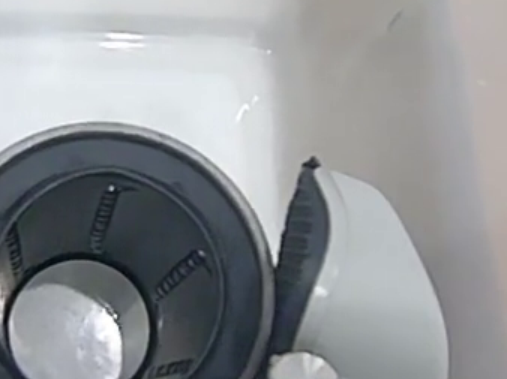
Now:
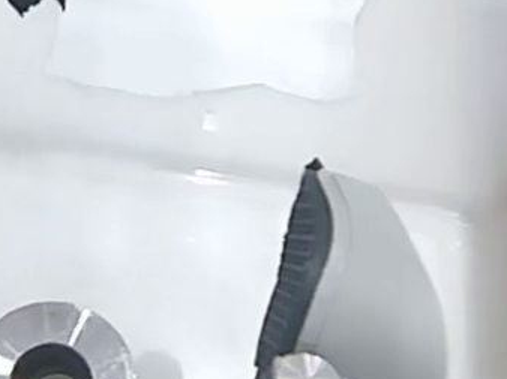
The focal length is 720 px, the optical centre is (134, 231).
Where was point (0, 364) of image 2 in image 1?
out of view
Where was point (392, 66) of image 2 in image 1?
out of view
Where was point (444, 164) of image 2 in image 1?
out of view
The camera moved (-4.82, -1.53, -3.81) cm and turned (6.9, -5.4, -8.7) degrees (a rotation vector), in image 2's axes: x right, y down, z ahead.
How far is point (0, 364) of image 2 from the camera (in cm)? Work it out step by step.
Same point in image 1: out of view, so can't triangulate
Depth by eye ≈ 16.0 cm
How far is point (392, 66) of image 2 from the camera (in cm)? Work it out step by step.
Same point in image 1: out of view, so can't triangulate
Depth by eye ≈ 17.4 cm
